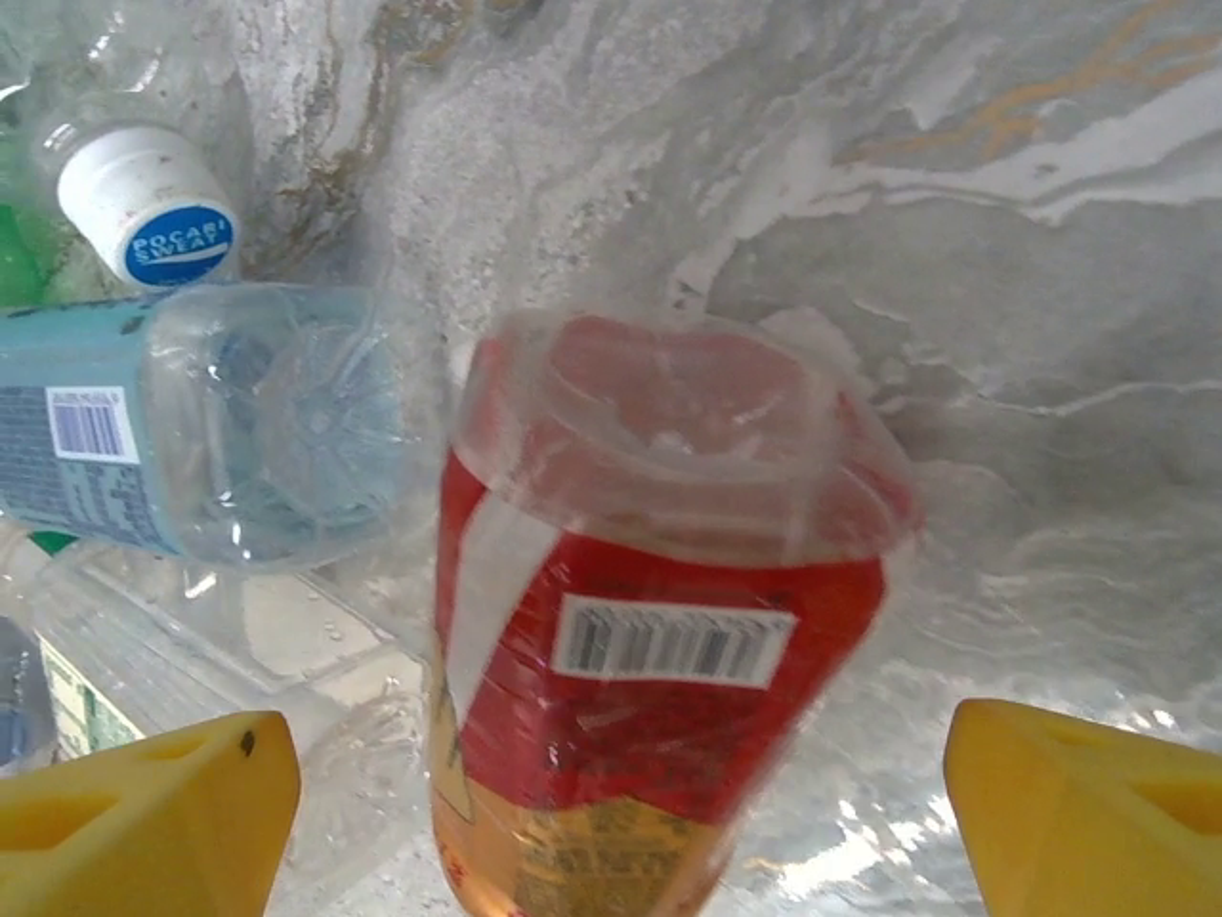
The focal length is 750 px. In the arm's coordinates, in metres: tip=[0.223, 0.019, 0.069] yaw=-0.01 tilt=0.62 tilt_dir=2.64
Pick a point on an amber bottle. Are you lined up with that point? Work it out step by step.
Amber bottle: at (650, 671)
Going straight down, the gripper lands at: (622, 741)
Error right in the picture: about 0.005 m
Error up in the picture: about 0.012 m
Picture right, in the arm's axes = (cos(yaw), sin(yaw)) = (cos(-0.01), sin(-0.01)) = (1.000, -0.010)
Picture up, in the arm's axes = (-sin(yaw), cos(yaw)) = (0.010, 1.000)
Move = error right * picture right + error up * picture up = 0.005 * (1.000, -0.010) + 0.012 * (0.010, 1.000) = (0.005, 0.012) m
Target = tip + move = (0.223, 0.019) + (0.005, 0.012) = (0.228, 0.031) m
Distance to move = sqrt(0.005^2 + 0.012^2) = 0.013 m
Lined up (within 0.02 m)? 0.013 < 0.02, so yes
